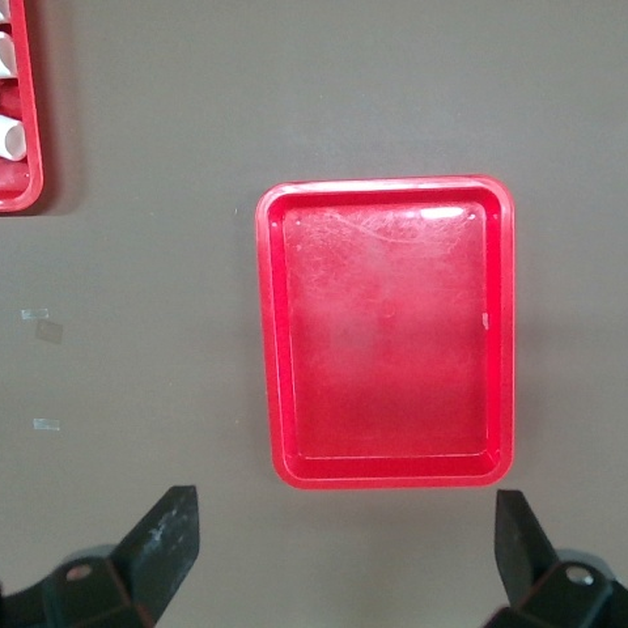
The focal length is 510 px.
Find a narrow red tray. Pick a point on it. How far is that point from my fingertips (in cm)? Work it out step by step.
Where the fingertips would meet: at (352, 500), depth ≈ 16.4 cm
Narrow red tray: at (389, 190), depth ≈ 52.2 cm
Ahead = object depth − fingertip depth = 52.2 − 16.4 = 35.8 cm
Right of the fingertips ≈ 1.5 cm
Down from the fingertips ≈ -18.9 cm
Total distance = √(ahead² + right² + down²) = √(35.8² + 1.5² + (-18.9)²) = 40.5 cm
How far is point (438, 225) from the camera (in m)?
0.545
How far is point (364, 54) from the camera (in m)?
0.524
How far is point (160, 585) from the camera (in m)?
0.125
